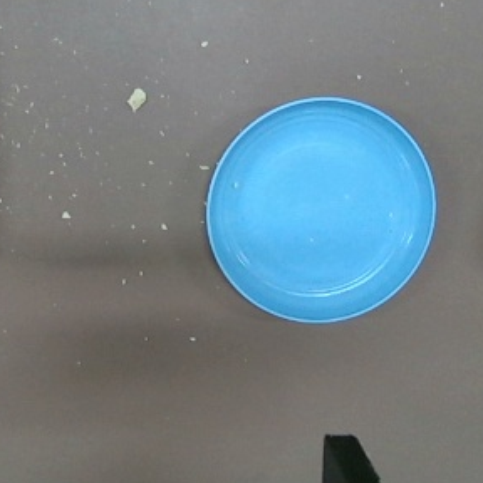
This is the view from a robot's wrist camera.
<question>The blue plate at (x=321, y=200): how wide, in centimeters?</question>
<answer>Just about 19.8 cm.</answer>
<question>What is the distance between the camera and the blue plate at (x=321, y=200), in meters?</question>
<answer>Roughly 0.577 m.</answer>
